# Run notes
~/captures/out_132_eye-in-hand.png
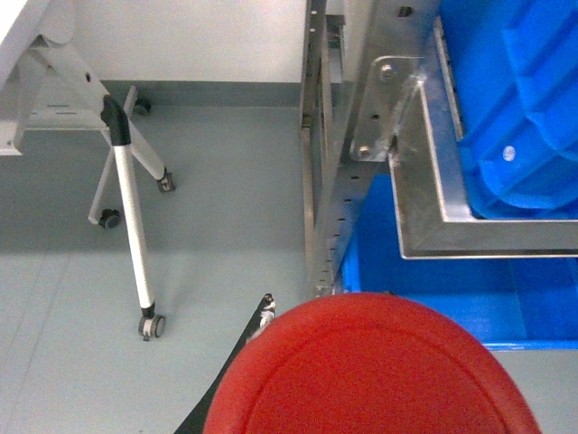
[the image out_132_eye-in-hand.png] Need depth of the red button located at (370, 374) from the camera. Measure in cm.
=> 8.2
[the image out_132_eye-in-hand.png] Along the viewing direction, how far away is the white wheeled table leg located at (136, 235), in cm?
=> 81.8
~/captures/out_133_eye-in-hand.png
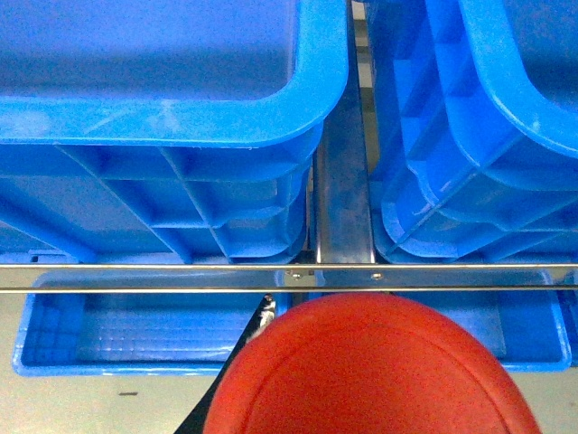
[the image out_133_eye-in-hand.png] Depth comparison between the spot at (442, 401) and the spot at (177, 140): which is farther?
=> spot at (177, 140)
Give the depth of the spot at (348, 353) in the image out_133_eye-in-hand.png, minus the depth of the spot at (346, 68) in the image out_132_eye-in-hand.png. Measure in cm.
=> -25.3
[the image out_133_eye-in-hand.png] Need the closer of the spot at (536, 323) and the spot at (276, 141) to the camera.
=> spot at (276, 141)
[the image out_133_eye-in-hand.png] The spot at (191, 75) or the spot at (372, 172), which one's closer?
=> spot at (372, 172)
